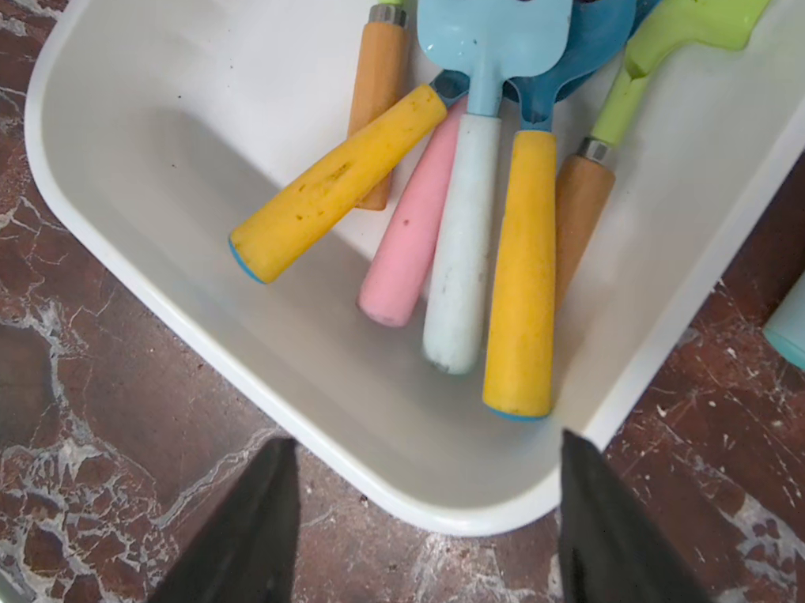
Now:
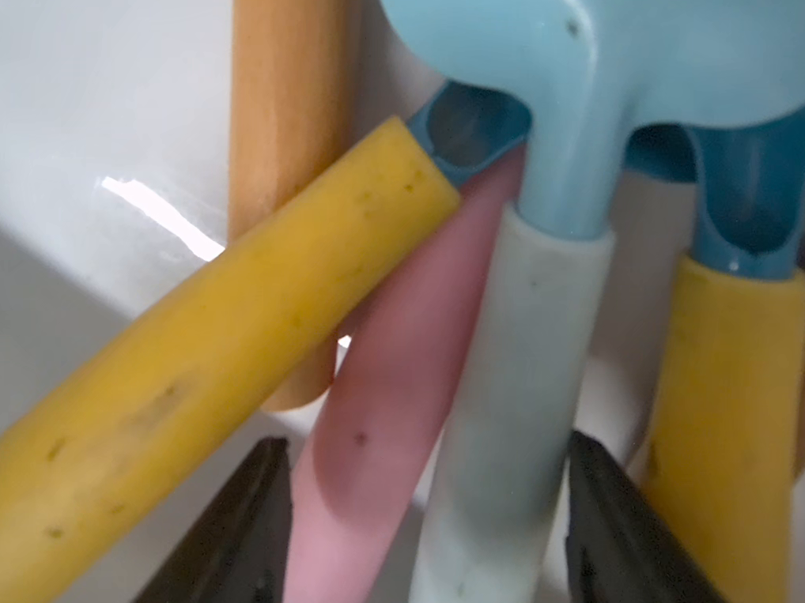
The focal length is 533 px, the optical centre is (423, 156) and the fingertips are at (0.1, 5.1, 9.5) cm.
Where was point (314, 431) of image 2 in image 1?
[388, 224]
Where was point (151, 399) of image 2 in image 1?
[337, 168]
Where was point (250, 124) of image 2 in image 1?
[364, 85]
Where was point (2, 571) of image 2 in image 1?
[280, 232]
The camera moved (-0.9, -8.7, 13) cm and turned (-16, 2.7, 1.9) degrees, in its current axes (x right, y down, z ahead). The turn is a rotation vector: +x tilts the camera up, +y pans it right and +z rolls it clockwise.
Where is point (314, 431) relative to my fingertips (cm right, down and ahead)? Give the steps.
In image 1: (388, 224)
Lens distortion: small
With the camera's turn undone = (388, 224) rotated by (16, -2.7, -1.9) degrees = (362, 76)
Shift in y = 76 - 431 = -355 px
Pixels from centre = 76 - 156 = -80 px
Depth = (focal length * move down - pixels from centre * move ahead) / shift = (533 * (-8.7) - (-80) * 13) / (-355) = (-4637.1 - (-1040)) / (-355) = -3597.1 / (-355) = 10.1 cm
Right of the camera ~ -2.1 cm
Down from the camera ~ 4.9 cm
Offset = (right, down, depth) - fingertips = (-2.1, 4.9, 10.1) - (0.1, 5.1, 9.5) = (-2.2, -0.2, 0.6) cm
Would closing now pinch that exact spot? maybe
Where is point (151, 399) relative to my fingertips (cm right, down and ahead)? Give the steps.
In image 1: (337, 168)
Lens distortion: small
With the camera's turn undone = (337, 168) rotated by (16, -2.7, -1.9) degrees = (305, 19)
Shift in y = 19 - 399 = -380 px
Pixels from centre = 19 - 156 = -137 px
Depth = (focal length * move down - pixels from centre * move ahead) / shift = (533 * (-8.7) - (-137) * 13) / (-380) = (-4637.1 - (-1781)) / (-380) = -2856.1 / (-380) = 7.5 cm
Right of the camera ~ -3.8 cm
Down from the camera ~ 3.2 cm
Offset = (right, down, depth) - fingertips = (-3.8, 3.2, 7.5) - (0.1, 5.1, 9.5) = (-3.9, -1.9, -2.0) cm
Would closing now pinch that exact spot? no
